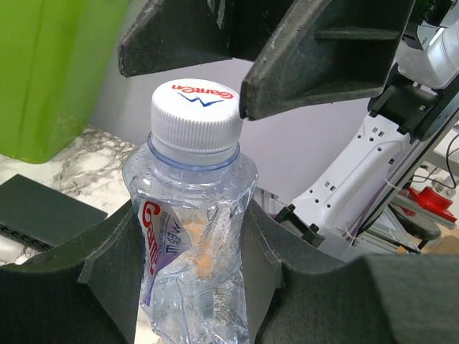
- gripper close to the bin located at [35, 30]: should it move right or left to back off?
[a] left
[b] right
- b
- Is the bottle located at [190, 181] to the right of the bin located at [35, 30] or to the left of it, in the image?
[a] right
[b] left
- a
- With the bin located at [35, 30] as the fixed target, is the bottle located at [190, 181] moved down or up in the image?
[a] down
[b] up
- b
- Does sliding the bin located at [35, 30] across to the bottle located at [190, 181] bring it closer to the camera or take it farther from the camera?
[a] farther
[b] closer
- b
